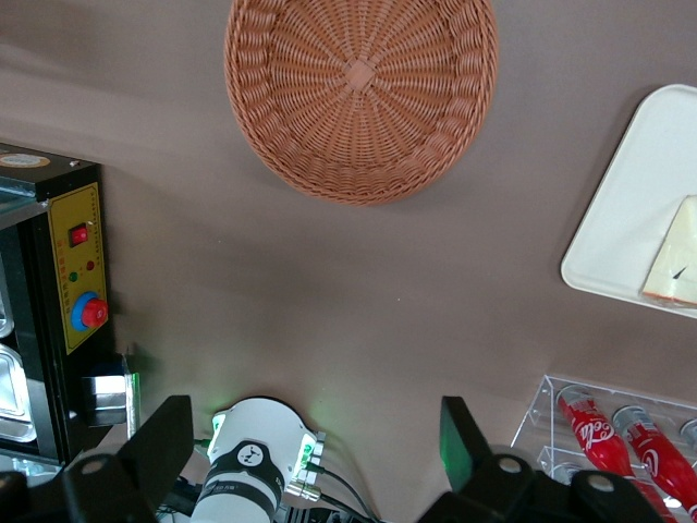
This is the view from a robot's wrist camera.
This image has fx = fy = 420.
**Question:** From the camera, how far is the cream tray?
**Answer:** Roughly 54.5 centimeters.

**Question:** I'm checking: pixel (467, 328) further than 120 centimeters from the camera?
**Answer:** Nope.

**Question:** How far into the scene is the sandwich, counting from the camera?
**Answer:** Roughly 56.2 centimeters.

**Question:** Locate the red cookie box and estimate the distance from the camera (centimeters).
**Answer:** No red cookie box in view, so I can't say.

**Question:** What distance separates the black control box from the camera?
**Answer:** Roughly 56.1 centimeters.

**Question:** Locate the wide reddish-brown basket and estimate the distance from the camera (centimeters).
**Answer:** (359, 94), 50.4 centimeters

